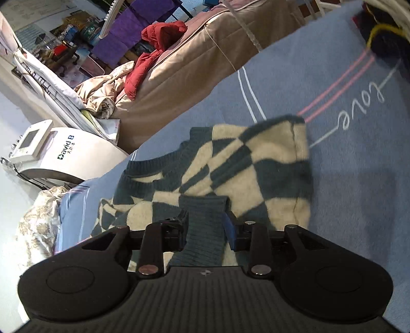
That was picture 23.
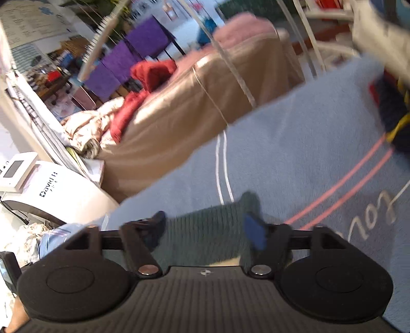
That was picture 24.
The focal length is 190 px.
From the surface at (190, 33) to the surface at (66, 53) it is 164.7 centimeters.
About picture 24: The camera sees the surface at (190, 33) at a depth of 216.8 centimeters.
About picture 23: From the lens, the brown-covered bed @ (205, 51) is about 81.9 centimeters away.
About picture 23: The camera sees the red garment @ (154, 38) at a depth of 89.1 centimeters.
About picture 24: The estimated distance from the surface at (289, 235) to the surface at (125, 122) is 106.5 centimeters.
